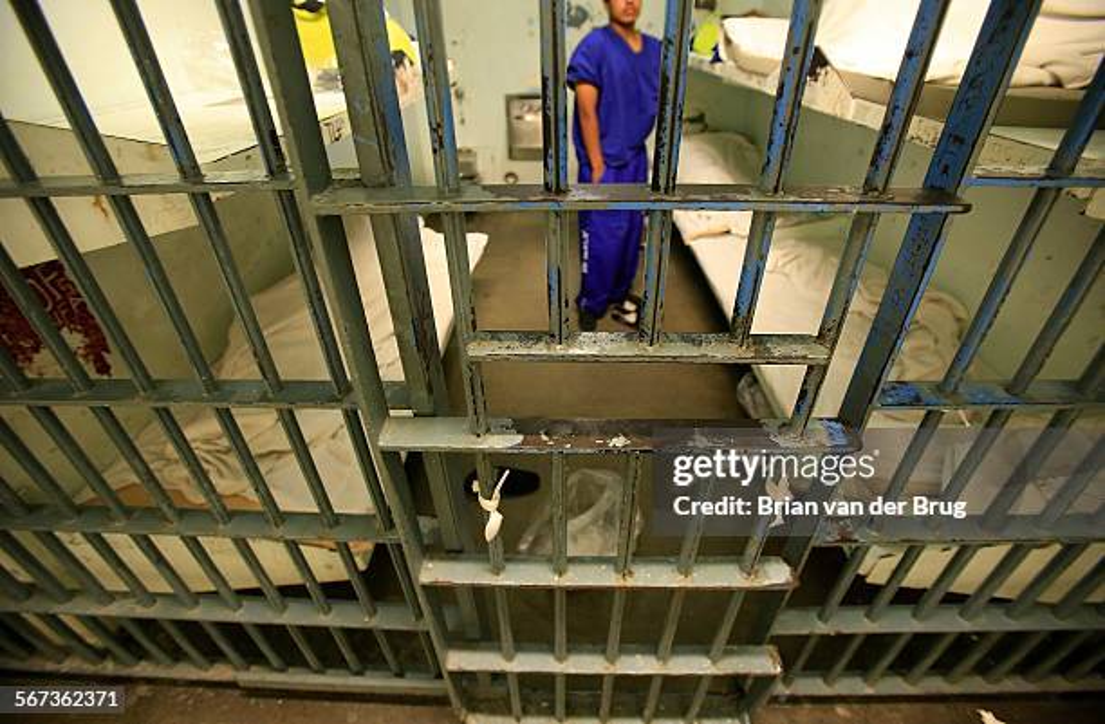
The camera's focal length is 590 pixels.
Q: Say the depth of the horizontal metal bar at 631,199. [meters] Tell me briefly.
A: In this image, the depth of the horizontal metal bar at 631,199 is roughly 0.798 m.
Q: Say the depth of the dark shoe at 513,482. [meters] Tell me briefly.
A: In this image, the depth of the dark shoe at 513,482 is roughly 1.858 m.
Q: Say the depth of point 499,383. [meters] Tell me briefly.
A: In this image, the depth of point 499,383 is roughly 2.321 m.
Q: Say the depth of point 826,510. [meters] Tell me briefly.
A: In this image, the depth of point 826,510 is roughly 1.069 m.
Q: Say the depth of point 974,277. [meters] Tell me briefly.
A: In this image, the depth of point 974,277 is roughly 1.828 m.
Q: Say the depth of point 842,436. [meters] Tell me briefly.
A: In this image, the depth of point 842,436 is roughly 0.973 m.
